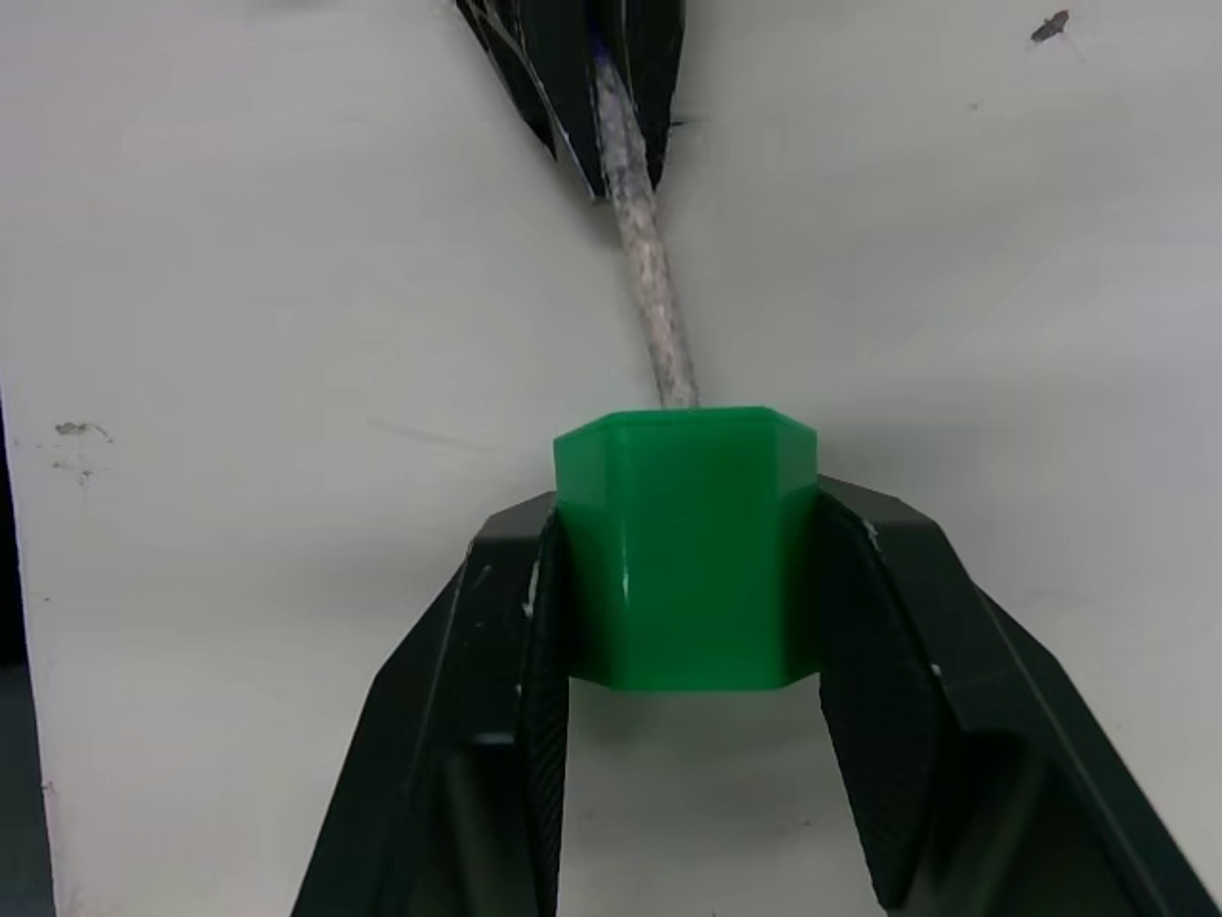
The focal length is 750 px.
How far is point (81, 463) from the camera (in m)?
0.104
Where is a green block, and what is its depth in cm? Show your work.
Position in the image: (684, 507)
Endpoints: (685, 411), (685, 688)
Size in the image = 688 - 411 = 277 px
Physical size ≈ 2.9 cm
Distance from the camera = focal length × physical size / size in the image = 750 × 2.9 / 277 = 7.9 cm
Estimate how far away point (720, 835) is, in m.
0.074
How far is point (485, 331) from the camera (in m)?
0.105
